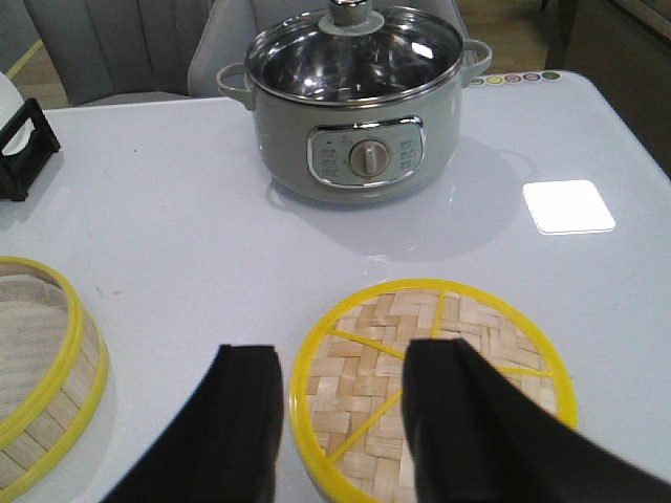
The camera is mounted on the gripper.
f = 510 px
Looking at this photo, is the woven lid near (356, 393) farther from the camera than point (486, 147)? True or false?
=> false
